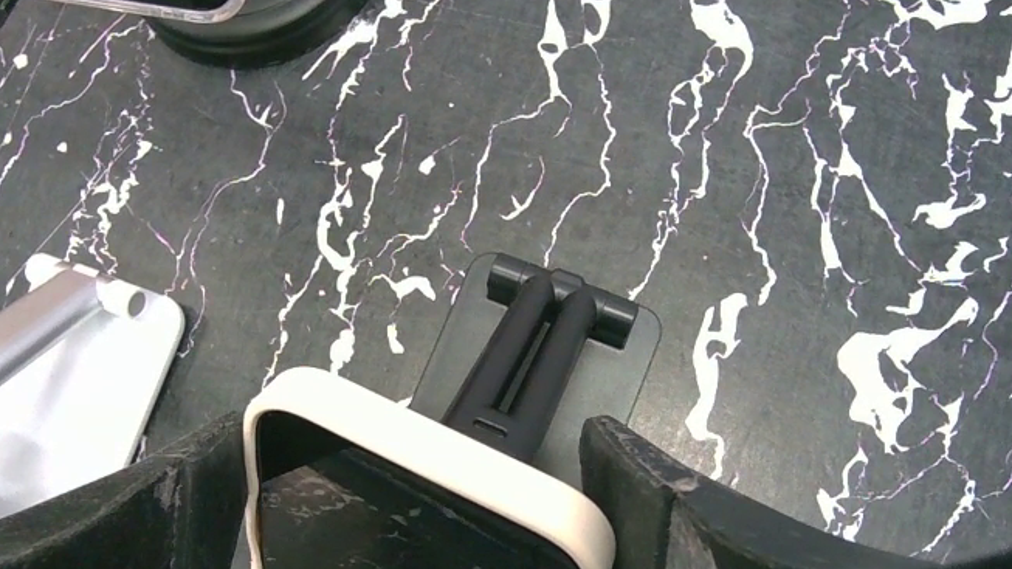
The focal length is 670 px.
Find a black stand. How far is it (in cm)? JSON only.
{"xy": [547, 343], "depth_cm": 20.0}
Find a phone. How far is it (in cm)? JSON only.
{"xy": [433, 552], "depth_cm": 12.3}
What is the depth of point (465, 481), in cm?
11.3
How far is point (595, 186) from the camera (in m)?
0.246
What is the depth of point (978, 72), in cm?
23.6
